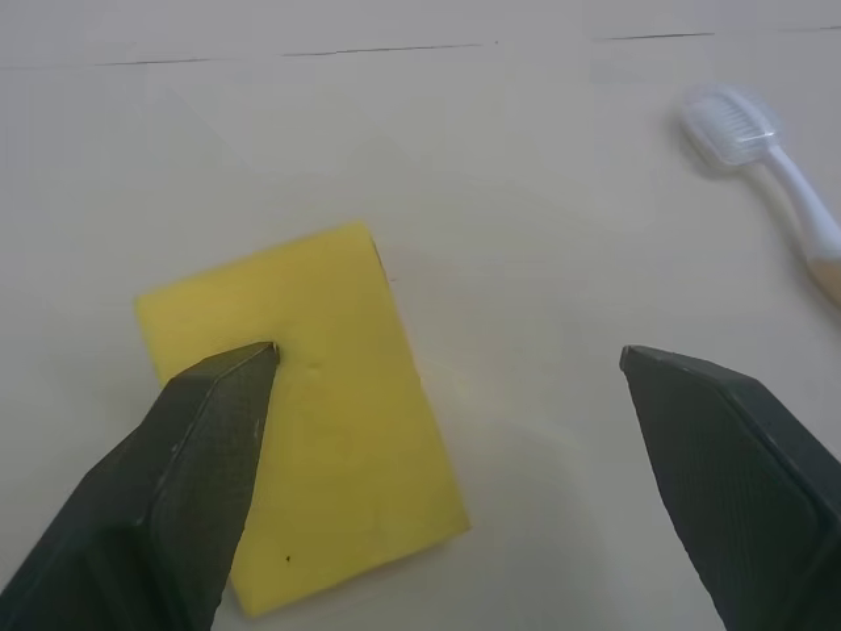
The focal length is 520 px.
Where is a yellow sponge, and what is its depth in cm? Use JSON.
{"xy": [316, 435], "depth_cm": 10.1}
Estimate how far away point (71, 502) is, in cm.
5.7
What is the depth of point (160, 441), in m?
0.062
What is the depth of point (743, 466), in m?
0.065
